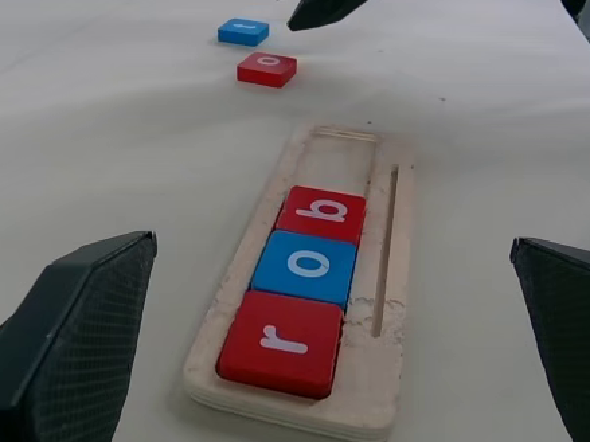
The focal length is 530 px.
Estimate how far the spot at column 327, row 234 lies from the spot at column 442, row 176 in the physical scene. 8.9 cm.
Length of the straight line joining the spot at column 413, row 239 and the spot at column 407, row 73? 19.4 cm.
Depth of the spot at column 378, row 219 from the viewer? 22.0 cm.
